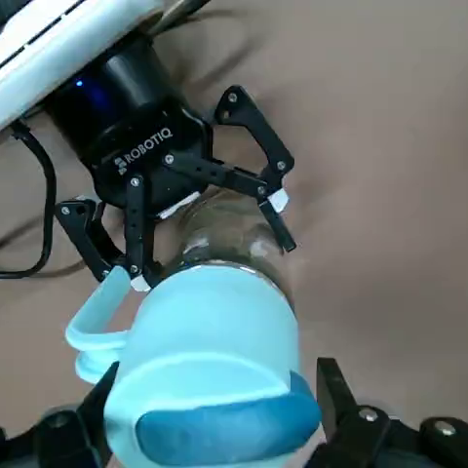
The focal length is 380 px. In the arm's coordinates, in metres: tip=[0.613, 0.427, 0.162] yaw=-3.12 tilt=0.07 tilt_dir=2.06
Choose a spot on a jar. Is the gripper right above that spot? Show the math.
Jar: pixel (234, 239)
Spot straight below the gripper: (228, 368)
Error right in the picture: about 0.003 m
Error up in the picture: about 0.045 m
Picture right, in the arm's axes = (cos(yaw), sin(yaw)) = (cos(-3.12), sin(-3.12)) = (-1.000, -0.022)
Picture up, in the arm's axes = (-sin(yaw), cos(yaw)) = (0.022, -1.000)
Move = error right * picture right + error up * picture up = 0.003 * (-1.000, -0.022) + 0.045 * (0.022, -1.000) = (-0.002, -0.045) m
Goal = tip + move = (0.613, 0.427) + (-0.002, -0.045) = (0.611, 0.382) m
Distance to move = sqrt((-0.002)^2 + (-0.045)^2) = 0.045 m
Lined up (within 0.02 m)? 0.045 >= 0.02, so no
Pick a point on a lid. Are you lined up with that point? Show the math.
Lid: pixel (203, 376)
Spot straight below the gripper: (228, 368)
Error right in the picture: about -0.005 m
Error up in the picture: about 0.024 m, ignoring height (the point only appears below the landing spot because of the viewpoint)
Picture right, in the arm's axes = (cos(yaw), sin(yaw)) = (cos(-3.12), sin(-3.12)) = (-1.000, -0.022)
Picture up, in the arm's axes = (-sin(yaw), cos(yaw)) = (0.022, -1.000)
Move = error right * picture right + error up * picture up = -0.005 * (-1.000, -0.022) + 0.024 * (0.022, -1.000) = (0.006, -0.024) m
Goal = tip + move = (0.613, 0.427) + (0.006, -0.024) = (0.619, 0.403) m
Distance to move = sqrt(0.006^2 + (-0.024)^2) = 0.025 m
Lined up (within 0.02 m)? 0.025 >= 0.02, so no
